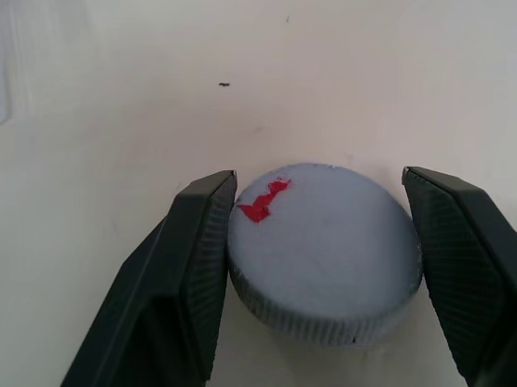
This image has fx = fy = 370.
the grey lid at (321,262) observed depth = 0.078 m
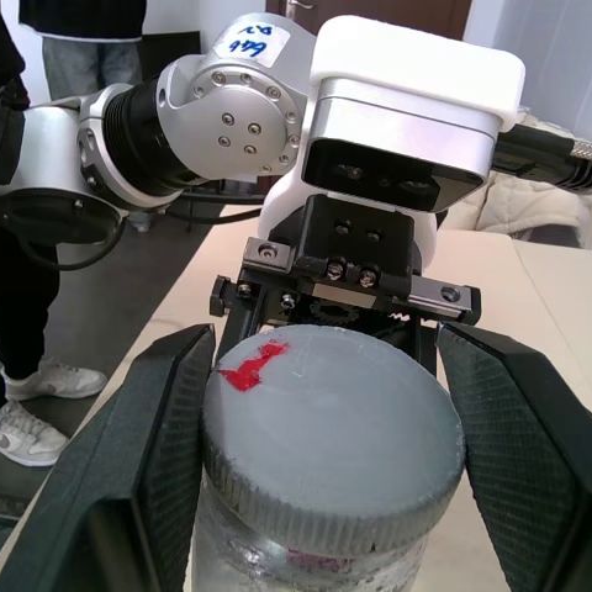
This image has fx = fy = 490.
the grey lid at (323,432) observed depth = 0.080 m
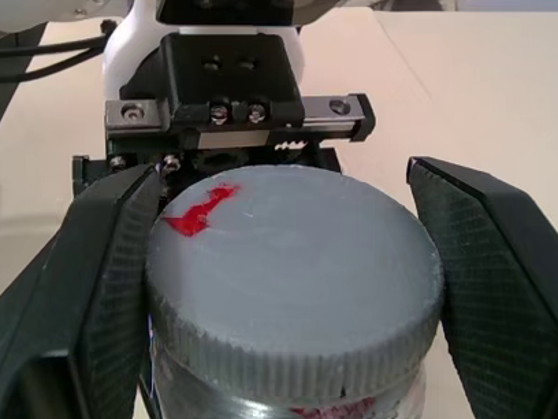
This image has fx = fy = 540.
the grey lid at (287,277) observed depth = 0.079 m
